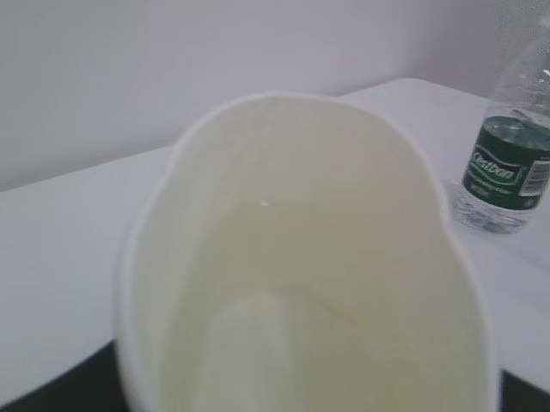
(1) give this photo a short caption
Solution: pale rounded object close up, bottle behind
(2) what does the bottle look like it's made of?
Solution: clear plastic
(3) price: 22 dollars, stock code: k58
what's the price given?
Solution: 22 dollars
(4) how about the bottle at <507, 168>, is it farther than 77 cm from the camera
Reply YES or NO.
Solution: NO
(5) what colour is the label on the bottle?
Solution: the label is dark green with white lettering.
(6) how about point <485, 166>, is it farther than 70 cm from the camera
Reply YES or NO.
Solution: NO
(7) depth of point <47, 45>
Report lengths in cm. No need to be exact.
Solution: Roughly 33 cm
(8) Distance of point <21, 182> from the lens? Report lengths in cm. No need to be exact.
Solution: Roughly 36 cm
